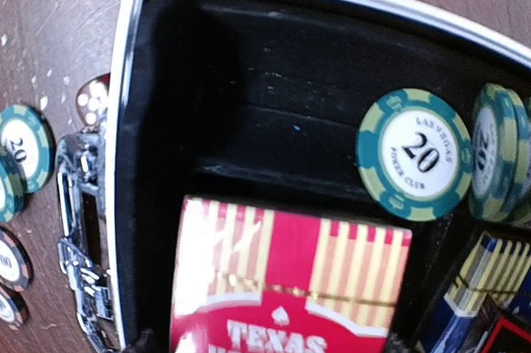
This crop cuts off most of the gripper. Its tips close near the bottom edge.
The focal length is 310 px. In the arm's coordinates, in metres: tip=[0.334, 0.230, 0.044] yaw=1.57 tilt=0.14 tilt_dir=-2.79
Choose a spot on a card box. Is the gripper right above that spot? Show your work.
Card box: pixel (285, 306)
Going straight down, the gripper lands at: (266, 350)
Error right in the image: about 0.005 m
Error up in the image: about 0.028 m
Image right, in the arm's axes = (cos(yaw), sin(yaw)) = (cos(1.57), sin(1.57)) = (0.001, 1.000)
Image up, in the arm's axes = (-sin(yaw), cos(yaw)) = (-1.000, 0.001)
Move = error right * image right + error up * image up = 0.005 * (0.001, 1.000) + 0.028 * (-1.000, 0.001) = (-0.028, 0.005) m
New position = tip + move = (0.334, 0.230) + (-0.028, 0.005) = (0.306, 0.235) m
Distance to move = sqrt((-0.028)^2 + 0.005^2) = 0.028 m
Lined up (within 0.02 m)? 0.028 >= 0.02, so no
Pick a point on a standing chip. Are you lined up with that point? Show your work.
Standing chip: pixel (414, 152)
Going straight down, the gripper lands at: (266, 350)
Error right in the image: about 0.043 m
Error up in the image: about 0.063 m
Image right, in the arm's axes = (cos(yaw), sin(yaw)) = (cos(1.57), sin(1.57)) = (0.001, 1.000)
Image up, in the arm's axes = (-sin(yaw), cos(yaw)) = (-1.000, 0.001)
Move = error right * image right + error up * image up = 0.043 * (0.001, 1.000) + 0.063 * (-1.000, 0.001) = (-0.063, 0.043) m
New position = tip + move = (0.334, 0.230) + (-0.063, 0.043) = (0.271, 0.273) m
Distance to move = sqrt((-0.063)^2 + 0.043^2) = 0.076 m
Lined up (within 0.02 m)? 0.076 >= 0.02, so no
